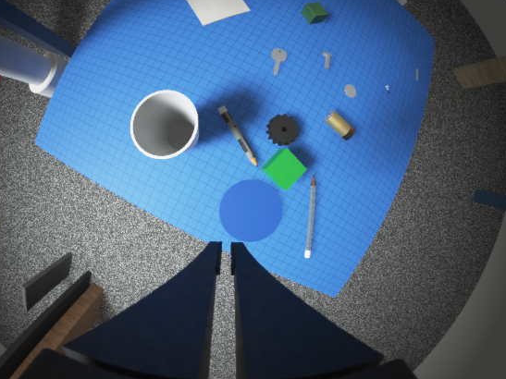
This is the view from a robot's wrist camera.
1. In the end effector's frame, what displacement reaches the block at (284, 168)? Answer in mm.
78 mm to the right, then 45 mm up, then 156 mm forward
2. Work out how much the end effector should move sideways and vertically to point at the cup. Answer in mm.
91 mm to the left, then 109 mm up
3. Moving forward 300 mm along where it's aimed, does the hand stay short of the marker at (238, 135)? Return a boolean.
false
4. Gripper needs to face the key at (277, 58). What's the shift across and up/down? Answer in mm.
81 mm to the right, then 229 mm up
